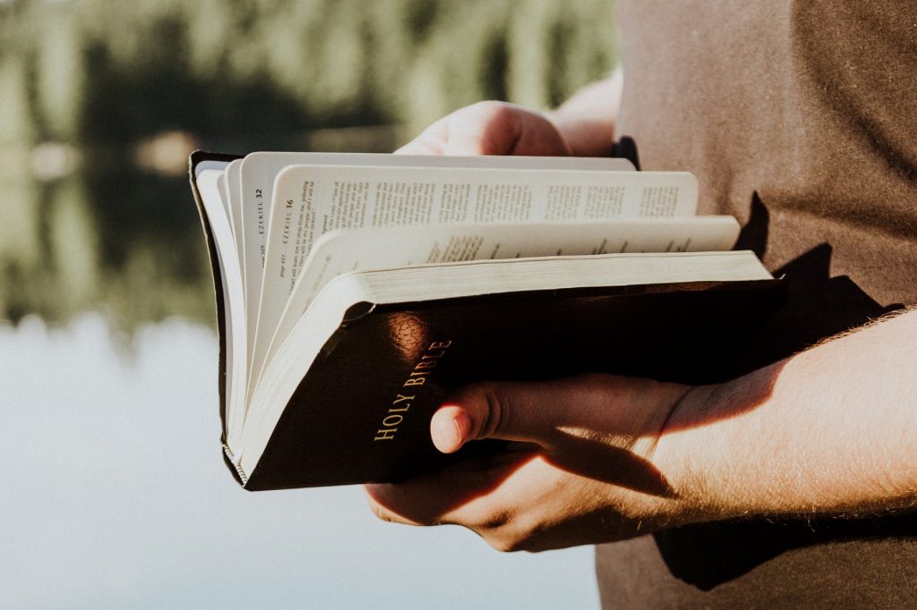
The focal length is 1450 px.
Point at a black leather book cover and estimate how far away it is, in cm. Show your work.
Pixel: (492, 346)
Edges: (250, 474), (781, 283)
Size in the image = sqrt((781 - 250)^2 + (474 - 283)^2) = 564 px
Real size ≈ 25.1 cm
Distance from the camera = focal length * real size / size in the image = 1450 * 25.1 / 564 = 64.5 cm
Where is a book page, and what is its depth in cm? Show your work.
Pixel: (486, 245)
Edges: (299, 278), (732, 220)
Size in the image = sqrt((732 - 299)^2 + (278 - 220)^2) = 437 px
Real size ≈ 19.3 cm
Distance from the camera = focal length * real size / size in the image = 1450 * 19.3 / 437 = 64.0 cm
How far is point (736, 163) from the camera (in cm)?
77.0
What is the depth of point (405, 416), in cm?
65.6
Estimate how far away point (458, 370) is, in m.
0.636
